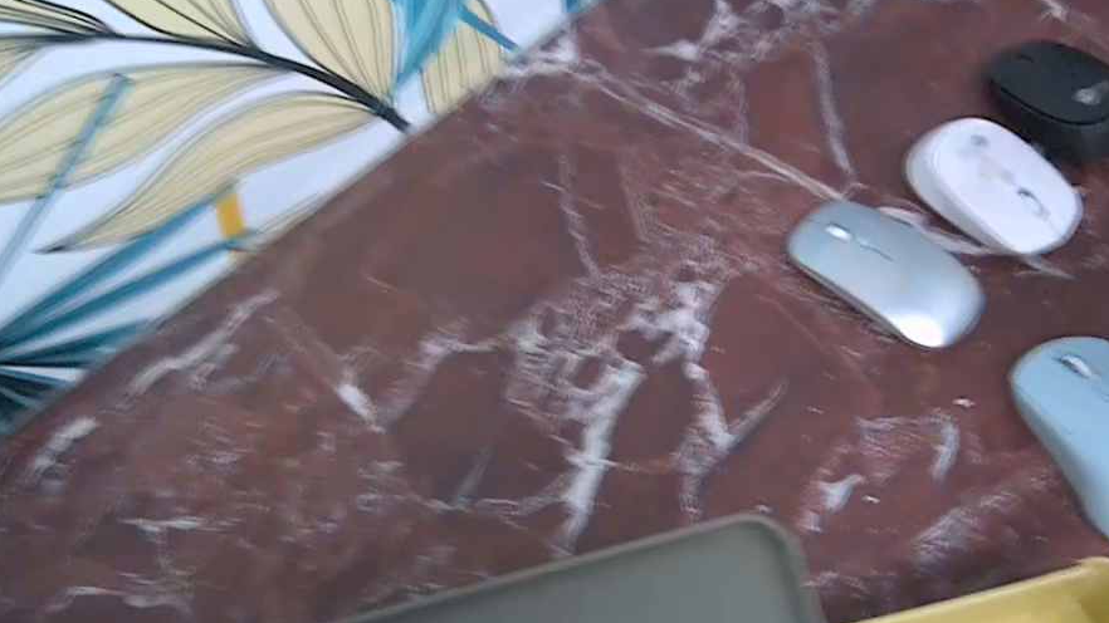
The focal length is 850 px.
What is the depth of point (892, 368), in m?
0.490
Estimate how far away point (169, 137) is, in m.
0.577
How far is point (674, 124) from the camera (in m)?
0.611
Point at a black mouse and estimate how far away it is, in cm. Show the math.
Location: (1061, 96)
Edges: (1034, 146), (1094, 56)
Size in pixels = √((1094 - 1034)² + (146 - 56)²) = 108 px
Actual size ≈ 6.6 cm
Distance from the camera = focal length · actual size / size in pixels = 850 · 6.6 / 108 = 51.9 cm
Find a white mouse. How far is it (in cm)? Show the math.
Location: (978, 173)
Edges: (963, 230), (1027, 144)
Size in pixels = √((1027 - 963)² + (230 - 144)²) = 107 px
Actual size ≈ 6.4 cm
Distance from the camera = focal length · actual size / size in pixels = 850 · 6.4 / 107 = 50.8 cm
